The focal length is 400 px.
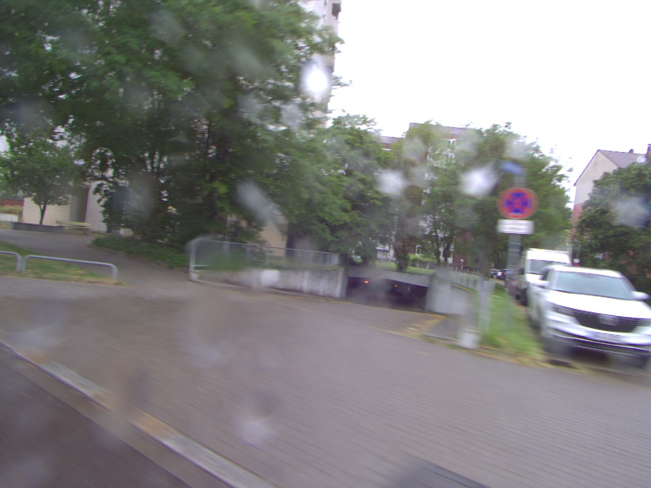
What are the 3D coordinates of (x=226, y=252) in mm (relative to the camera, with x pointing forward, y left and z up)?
(14316, 3420, -294)

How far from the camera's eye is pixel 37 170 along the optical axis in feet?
80.2

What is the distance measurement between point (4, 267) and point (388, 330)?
915 centimetres

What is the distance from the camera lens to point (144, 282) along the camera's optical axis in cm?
1097

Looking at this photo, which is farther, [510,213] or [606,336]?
[510,213]

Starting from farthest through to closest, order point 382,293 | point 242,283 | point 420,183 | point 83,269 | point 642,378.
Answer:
point 382,293
point 420,183
point 242,283
point 83,269
point 642,378

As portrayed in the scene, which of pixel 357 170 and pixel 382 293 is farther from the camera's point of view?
pixel 382 293

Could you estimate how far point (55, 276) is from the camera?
32.3ft

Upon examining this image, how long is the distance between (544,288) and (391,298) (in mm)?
33756

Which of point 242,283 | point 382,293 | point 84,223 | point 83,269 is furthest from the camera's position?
point 382,293

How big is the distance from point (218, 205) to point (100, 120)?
12.0 feet

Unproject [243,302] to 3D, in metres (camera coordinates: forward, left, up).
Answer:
(9.52, 1.91, -1.33)

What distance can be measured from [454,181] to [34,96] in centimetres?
2212

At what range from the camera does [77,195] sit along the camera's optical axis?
27691 mm

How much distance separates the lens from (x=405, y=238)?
1258 inches

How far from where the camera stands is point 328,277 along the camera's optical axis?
73.1 feet

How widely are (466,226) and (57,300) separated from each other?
21488 mm

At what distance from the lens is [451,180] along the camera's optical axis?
87.2 feet

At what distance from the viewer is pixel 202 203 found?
13687mm

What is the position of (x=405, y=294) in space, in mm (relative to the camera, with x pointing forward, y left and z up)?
(48446, -9776, -5956)

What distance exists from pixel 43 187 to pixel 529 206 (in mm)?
29738

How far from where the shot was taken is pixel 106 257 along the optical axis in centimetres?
1541

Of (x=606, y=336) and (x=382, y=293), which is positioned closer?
(x=606, y=336)
